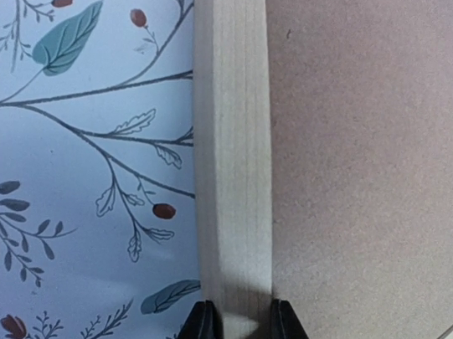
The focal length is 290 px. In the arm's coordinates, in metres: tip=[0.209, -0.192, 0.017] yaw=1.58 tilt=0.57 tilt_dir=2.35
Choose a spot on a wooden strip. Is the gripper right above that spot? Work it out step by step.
Wooden strip: at (231, 87)
Spot straight below the gripper: (242, 313)
Gap right in the picture: about -0.005 m
Gap up in the picture: about 0.076 m
Picture right, in the arm's axes = (cos(yaw), sin(yaw)) = (cos(1.58), sin(1.58)) = (-0.009, 1.000)
Picture up, in the arm's axes = (-sin(yaw), cos(yaw)) = (-1.000, -0.009)
Move = gap right * picture right + gap up * picture up = -0.005 * (-0.009, 1.000) + 0.076 * (-1.000, -0.009) = (-0.076, -0.006) m
Target = tip + move = (0.209, -0.192) + (-0.076, -0.006) = (0.133, -0.198) m
Distance to move = sqrt((-0.076)^2 + (-0.006)^2) = 0.076 m
Lined up (within 0.02 m)? 0.076 >= 0.02, so no
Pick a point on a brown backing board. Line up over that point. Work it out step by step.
Brown backing board: at (391, 62)
Spot straight below the gripper: (242, 313)
Gap right in the picture: about 0.079 m
Gap up in the picture: about 0.101 m
Picture right, in the arm's axes = (cos(yaw), sin(yaw)) = (cos(1.58), sin(1.58)) = (-0.009, 1.000)
Picture up, in the arm's axes = (-sin(yaw), cos(yaw)) = (-1.000, -0.009)
Move = gap right * picture right + gap up * picture up = 0.079 * (-0.009, 1.000) + 0.101 * (-1.000, -0.009) = (-0.102, 0.078) m
Target = tip + move = (0.209, -0.192) + (-0.102, 0.078) = (0.107, -0.114) m
Distance to move = sqrt((-0.102)^2 + 0.078^2) = 0.128 m
Lined up to begin with (within 0.02 m)? 0.128 >= 0.02, so no
